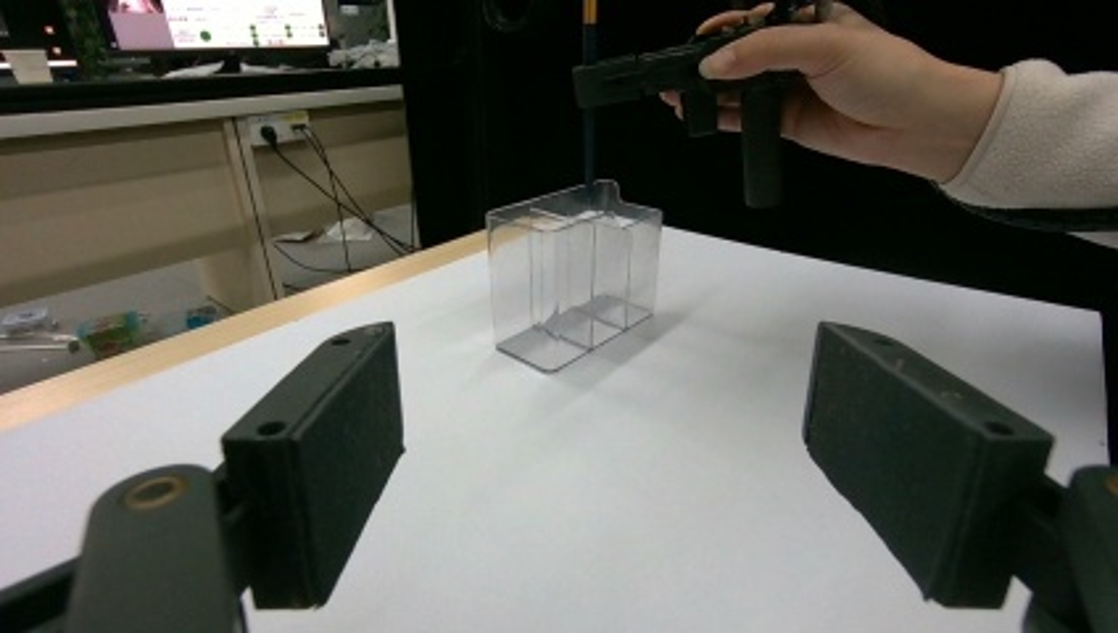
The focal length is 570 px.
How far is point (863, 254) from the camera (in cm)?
89.7
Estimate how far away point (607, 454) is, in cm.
31.5
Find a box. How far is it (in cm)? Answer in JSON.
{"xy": [573, 238], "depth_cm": 35.8}
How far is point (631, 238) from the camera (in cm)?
40.4
